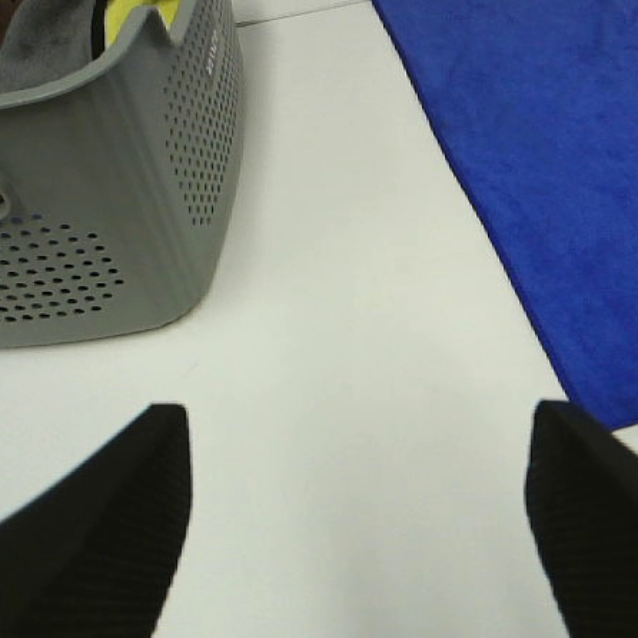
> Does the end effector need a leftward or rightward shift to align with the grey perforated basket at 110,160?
Going by the photo, left.
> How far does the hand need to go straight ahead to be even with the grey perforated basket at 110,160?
Estimated 24.2 cm.
